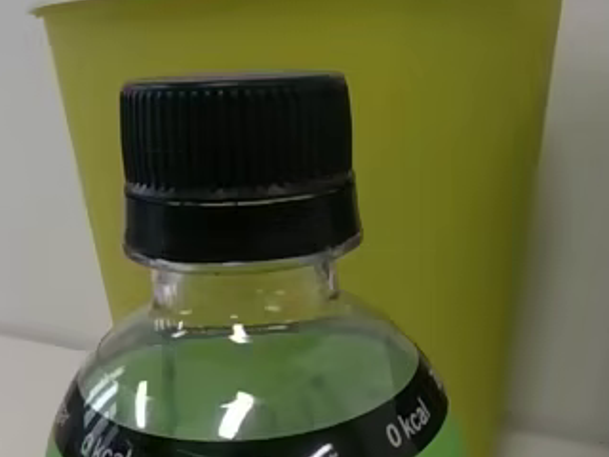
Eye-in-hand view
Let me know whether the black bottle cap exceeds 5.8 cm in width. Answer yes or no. No.
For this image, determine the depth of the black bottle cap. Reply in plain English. It's about 8.8 cm away.
